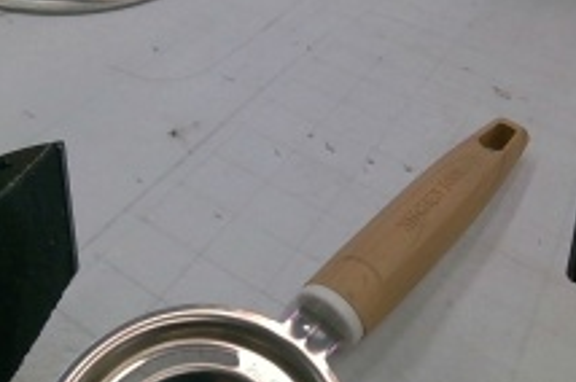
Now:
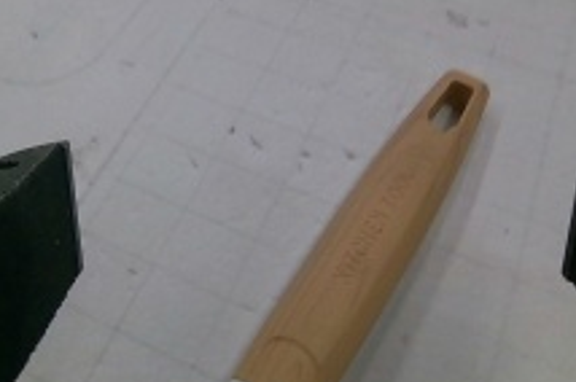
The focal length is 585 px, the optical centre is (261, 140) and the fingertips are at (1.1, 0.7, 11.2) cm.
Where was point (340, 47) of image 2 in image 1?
[404, 96]
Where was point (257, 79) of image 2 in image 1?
[334, 106]
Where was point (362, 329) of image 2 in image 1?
[417, 270]
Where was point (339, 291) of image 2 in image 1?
[401, 235]
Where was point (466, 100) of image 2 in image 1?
[510, 138]
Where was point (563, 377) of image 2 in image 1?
out of view
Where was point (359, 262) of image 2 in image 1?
[418, 219]
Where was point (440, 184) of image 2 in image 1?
[486, 186]
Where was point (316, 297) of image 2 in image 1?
[381, 235]
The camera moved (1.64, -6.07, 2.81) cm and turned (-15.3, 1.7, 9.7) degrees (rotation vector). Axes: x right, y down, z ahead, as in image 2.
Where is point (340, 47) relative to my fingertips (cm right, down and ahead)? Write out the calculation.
Same point in image 1: (404, 96)
Lens distortion: small
Without the rotation = (404, 96) rotated by (15.3, -1.7, -9.7) degrees = (370, -91)
Disparity in y = -91 - 47 = -138 px
Pixels from centre = -91 - 140 = -231 px
Depth = (focal length * move down - pixels from centre * move ahead) / disparity = (585 * (-6.07) - (-231) * 2.81) / (-138) = (-3550.95 - (-649.11)) / (-138) = -2901.84 / (-138) = 21.0 cm
Right of the camera = (x - centre x) * depth / focal length = (340 - 261) * 21.0 / 585 = 2.8 cm
Down from the camera = (y - centre y) * depth / focal length = (47 - 140) * 21.0 / 585 = -3.3 cm
From the fingertips = (right, down, depth) - fingertips = (2.8, -3.3, 21.0) - (1.1, 0.7, 11.2) = (1.7, -4.0, 9.8) cm
If I closed now, would that point be between the fingertips? no
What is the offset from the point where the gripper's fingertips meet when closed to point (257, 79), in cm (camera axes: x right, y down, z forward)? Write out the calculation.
Same point in image 1: (334, 106)
Lens distortion: small
Without the rotation = (334, 106) rotated by (15.3, -1.7, -9.7) degrees = (299, -67)
Disparity in y = -67 - 79 = -146 px
Pixels from centre = -67 - 140 = -207 px
Depth = (focal length * move down - pixels from centre * move ahead) / disparity = (585 * (-6.07) - (-207) * 2.81) / (-146) = (-3550.95 - (-581.67)) / (-146) = -2969.28 / (-146) = 20.3 cm
Right of the camera = (x - centre x) * depth / focal length = (257 - 261) * 20.3 / 585 = -0.1 cm
Down from the camera = (y - centre y) * depth / focal length = (79 - 140) * 20.3 / 585 = -2.1 cm
From the fingertips = (right, down, depth) - fingertips = (-0.1, -2.1, 20.3) - (1.1, 0.7, 11.2) = (-1.2, -2.8, 9.1) cm
If I closed now, would that point be between the fingertips? no
